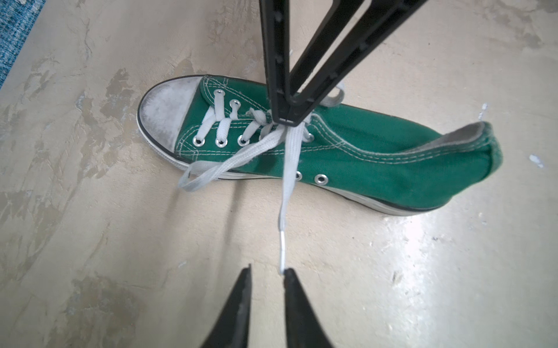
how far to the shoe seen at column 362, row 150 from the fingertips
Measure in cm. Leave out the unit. 9.5
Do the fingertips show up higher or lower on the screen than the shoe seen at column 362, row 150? lower
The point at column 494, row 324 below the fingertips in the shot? yes
